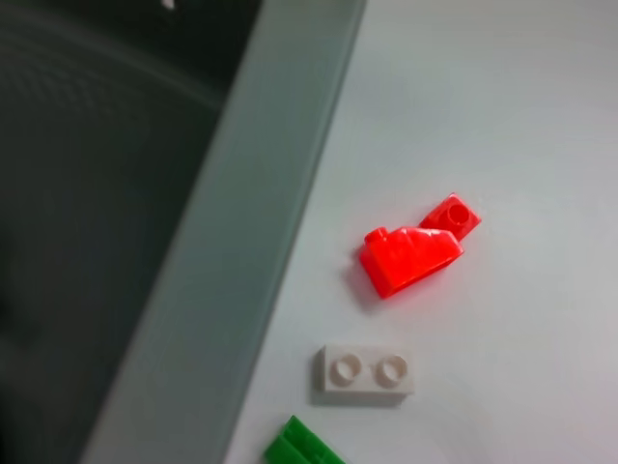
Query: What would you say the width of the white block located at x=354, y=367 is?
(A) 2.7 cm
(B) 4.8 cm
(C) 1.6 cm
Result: C
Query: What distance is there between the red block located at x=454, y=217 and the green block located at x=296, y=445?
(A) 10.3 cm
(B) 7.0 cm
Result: A
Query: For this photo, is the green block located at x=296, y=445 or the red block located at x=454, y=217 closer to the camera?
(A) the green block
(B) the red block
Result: A
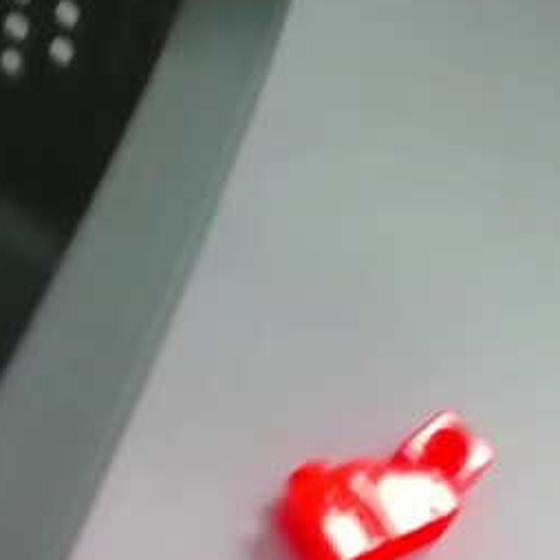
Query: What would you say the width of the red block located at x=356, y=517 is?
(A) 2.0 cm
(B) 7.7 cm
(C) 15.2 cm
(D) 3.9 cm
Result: A
